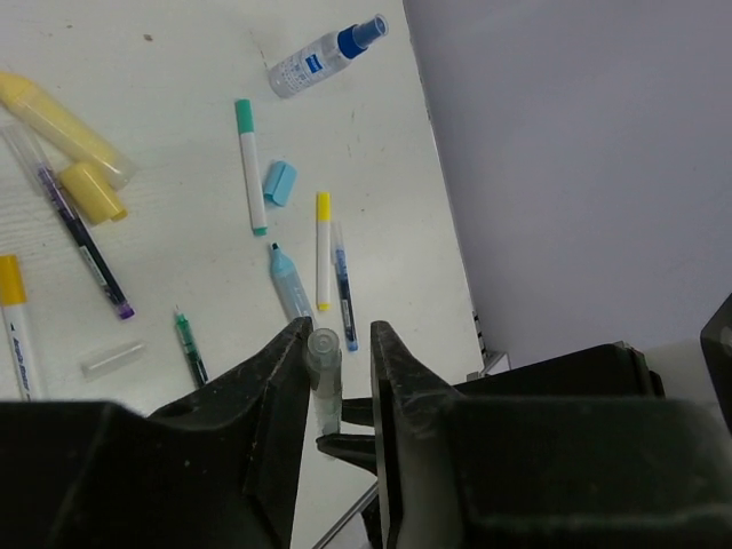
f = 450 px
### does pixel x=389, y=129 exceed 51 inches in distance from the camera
No.

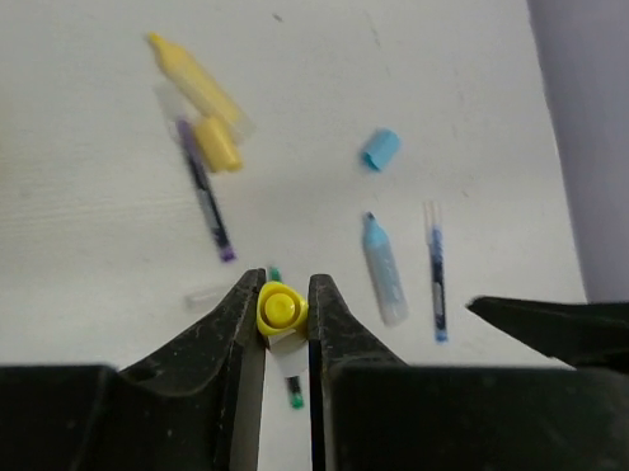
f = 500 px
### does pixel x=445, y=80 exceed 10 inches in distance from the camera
Yes.

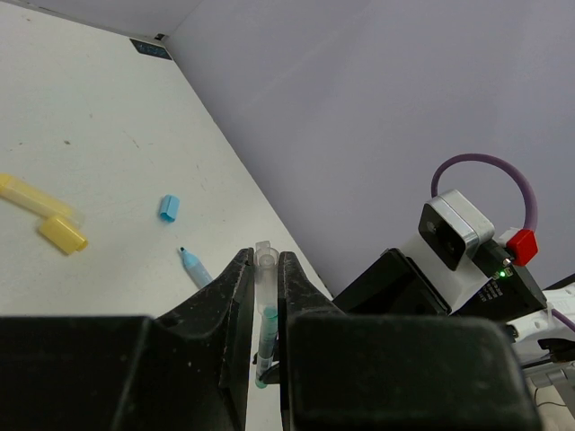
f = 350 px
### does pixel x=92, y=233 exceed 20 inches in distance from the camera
No.

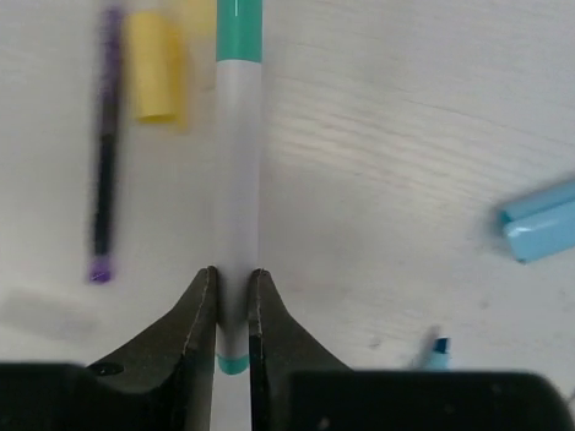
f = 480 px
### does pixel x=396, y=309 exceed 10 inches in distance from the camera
No.

